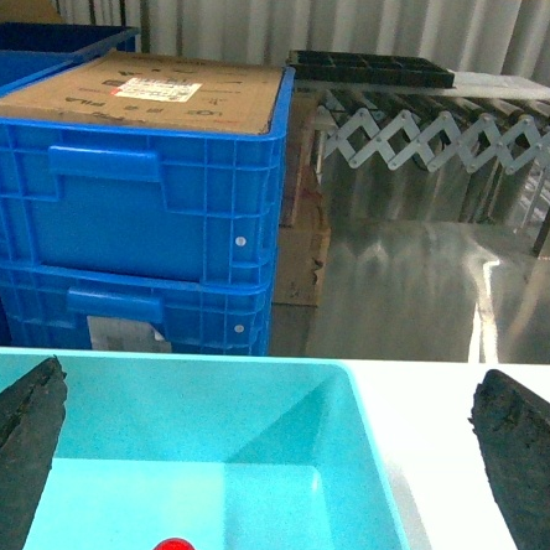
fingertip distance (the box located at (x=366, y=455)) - 21.7 cm
